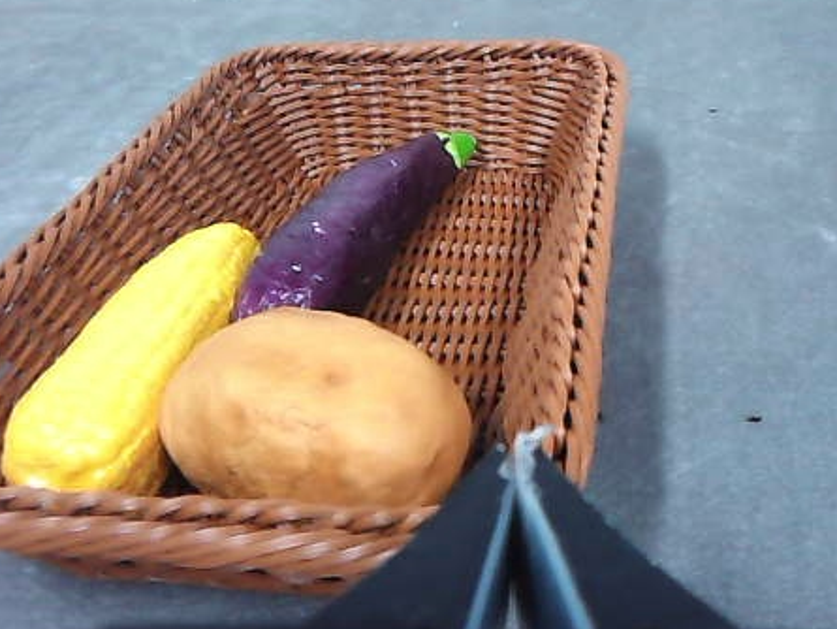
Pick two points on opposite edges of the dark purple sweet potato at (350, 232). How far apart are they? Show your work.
True size: about 3.9 cm
Opposite edges: (309, 202), (392, 263)
Size in pixels = sqrt((392 - 309)^2 + (263 - 202)^2) = 103 px
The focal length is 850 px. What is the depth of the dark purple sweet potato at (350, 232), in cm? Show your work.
Depth = focal length * true size / size in pixels = 850 * 3.9 / 103 = 32.2 cm
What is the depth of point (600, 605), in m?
0.084
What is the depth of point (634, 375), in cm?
30.7
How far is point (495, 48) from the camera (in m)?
0.393
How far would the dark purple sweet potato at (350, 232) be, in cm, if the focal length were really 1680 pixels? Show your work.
Depth = focal length * true size / size in pixels = 1680 * 3.9 / 103 = 63.6 cm
